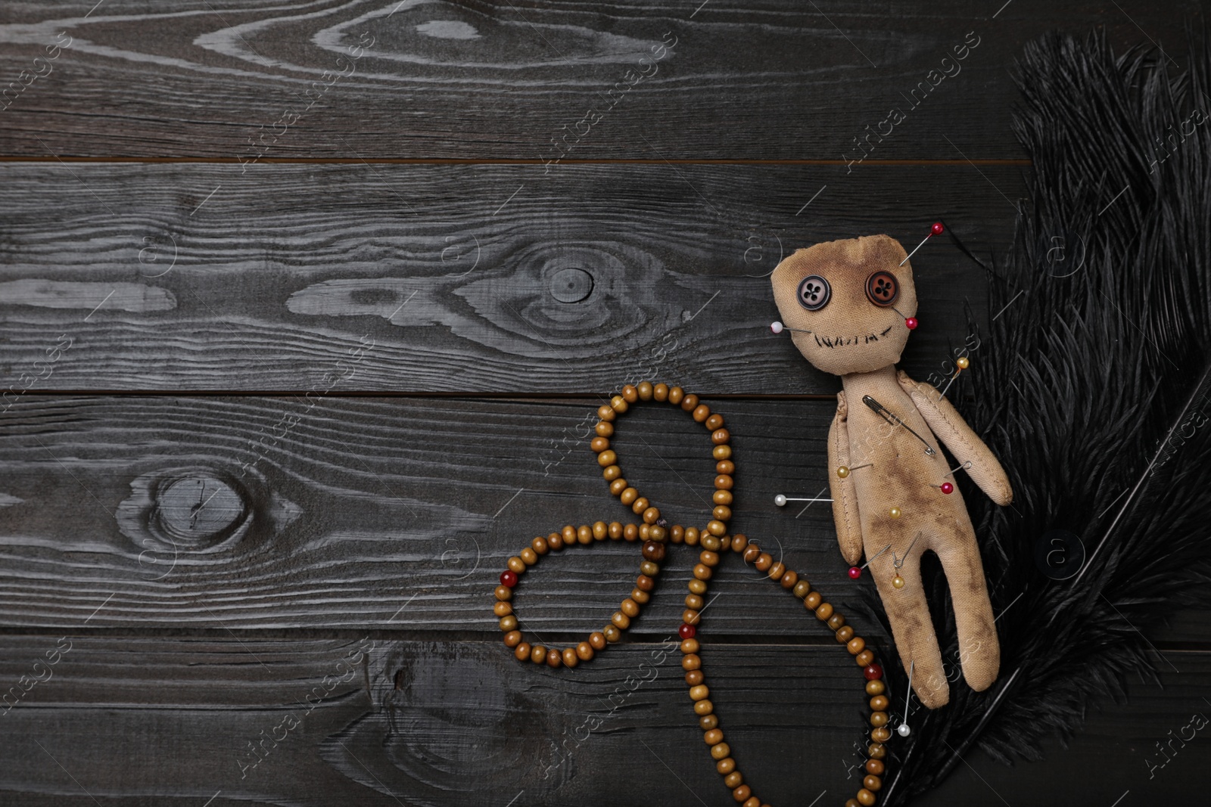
**Question:** What's the camera's distance to pixel [642, 588] (cm)?
**Answer:** Roughly 41.1cm.

**Question:** I'd like the distance from the camera to the voodoo doll. Give it in cm.
**Answer:** Roughly 38.3cm.

**Question:** Give the depth of the doll leg @ [970, 607] relative to the camera. Give it in cm.
**Answer:** Roughly 38.0cm.

**Question:** Would you say the doll arm @ [843, 488] lies more than 70cm from where the camera is? Answer yes or no.
**Answer:** No.

**Question:** How far back from the lens is the doll head (cm)?
**Answer:** Roughly 38.2cm.

**Question:** Camera distance of the sewing pin @ [907, 703] (cm)?
**Answer:** Roughly 39.6cm.

**Question:** How far off is pixel [1040, 196] from whoever took this picture (cm)?
**Answer:** Roughly 41.8cm.

